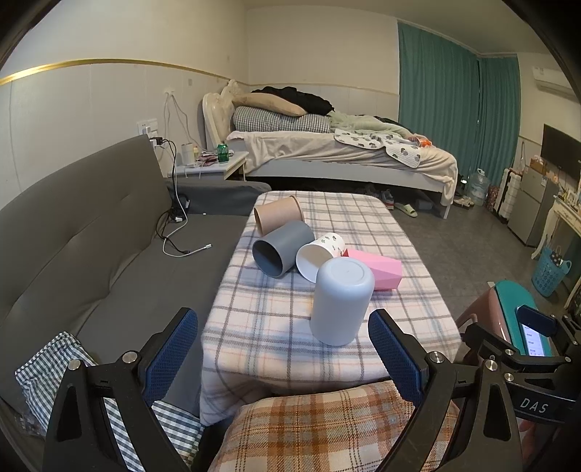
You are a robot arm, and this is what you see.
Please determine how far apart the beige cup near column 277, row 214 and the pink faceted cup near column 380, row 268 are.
About 224 mm
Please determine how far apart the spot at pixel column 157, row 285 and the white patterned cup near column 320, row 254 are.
About 570 mm
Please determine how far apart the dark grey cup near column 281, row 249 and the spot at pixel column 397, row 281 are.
About 199 mm
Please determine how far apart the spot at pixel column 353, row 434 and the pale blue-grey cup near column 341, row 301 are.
About 144 mm
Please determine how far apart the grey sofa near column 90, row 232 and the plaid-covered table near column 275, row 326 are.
About 700 mm
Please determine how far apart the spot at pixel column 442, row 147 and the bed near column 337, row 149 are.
About 2451 mm
